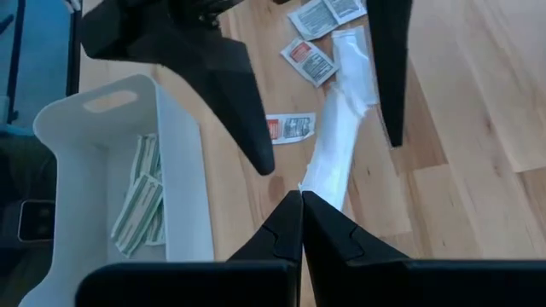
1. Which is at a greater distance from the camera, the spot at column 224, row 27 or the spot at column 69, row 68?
The spot at column 69, row 68.
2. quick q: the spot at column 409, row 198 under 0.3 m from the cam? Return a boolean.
True
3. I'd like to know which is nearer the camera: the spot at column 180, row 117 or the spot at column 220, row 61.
The spot at column 220, row 61.
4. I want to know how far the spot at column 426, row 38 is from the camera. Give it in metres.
Approx. 0.266 m.
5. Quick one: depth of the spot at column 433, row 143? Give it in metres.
Approx. 0.242 m.
